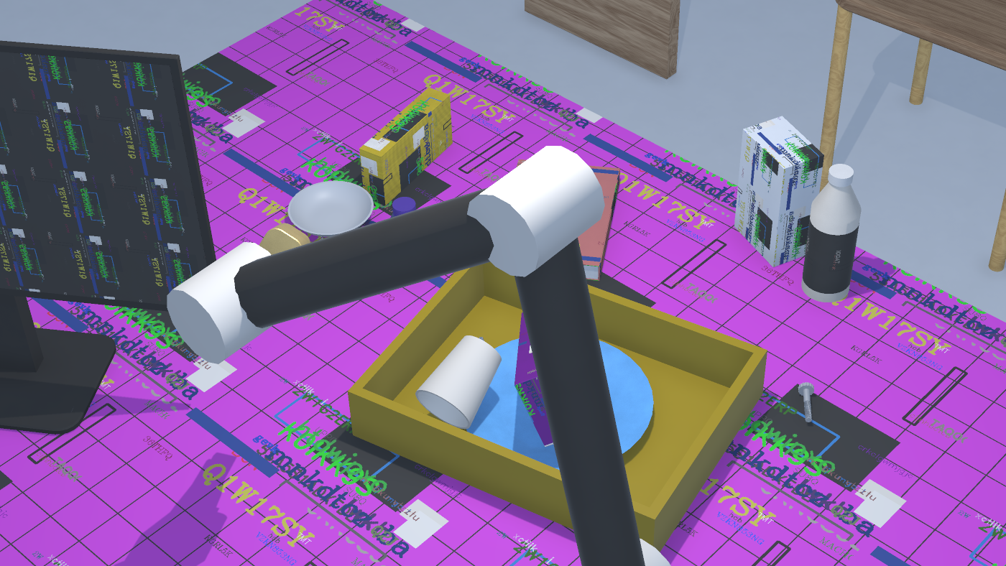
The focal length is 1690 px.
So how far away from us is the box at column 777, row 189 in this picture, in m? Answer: About 2.15 meters from the camera.
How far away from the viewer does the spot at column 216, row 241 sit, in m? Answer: Looks like 2.30 meters.
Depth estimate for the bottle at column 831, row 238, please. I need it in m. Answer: 2.11 meters from the camera.
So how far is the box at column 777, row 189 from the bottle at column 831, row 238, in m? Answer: They're about 0.10 meters apart.
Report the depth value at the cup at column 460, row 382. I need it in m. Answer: Its depth is about 1.96 meters.
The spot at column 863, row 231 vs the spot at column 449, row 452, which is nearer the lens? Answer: That would be the spot at column 449, row 452.
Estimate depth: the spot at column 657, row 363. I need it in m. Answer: Estimated at 2.10 meters.
